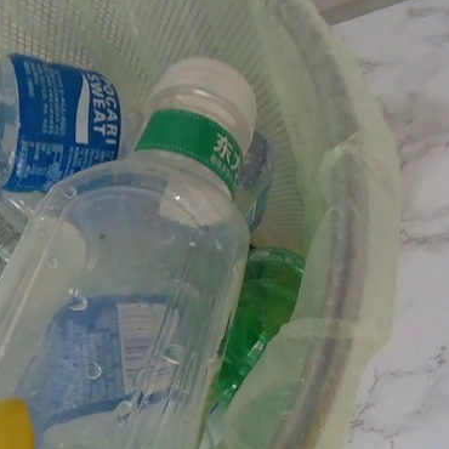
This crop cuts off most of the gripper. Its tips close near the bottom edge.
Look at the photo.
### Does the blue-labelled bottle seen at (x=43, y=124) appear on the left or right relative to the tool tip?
Left

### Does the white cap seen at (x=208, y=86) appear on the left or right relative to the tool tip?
Left

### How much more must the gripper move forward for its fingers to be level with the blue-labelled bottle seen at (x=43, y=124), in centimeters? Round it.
14 centimeters

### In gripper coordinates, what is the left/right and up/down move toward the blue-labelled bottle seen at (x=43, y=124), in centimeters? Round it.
9 centimeters left, 3 centimeters up

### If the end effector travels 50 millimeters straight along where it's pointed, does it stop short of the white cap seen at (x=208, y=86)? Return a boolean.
True

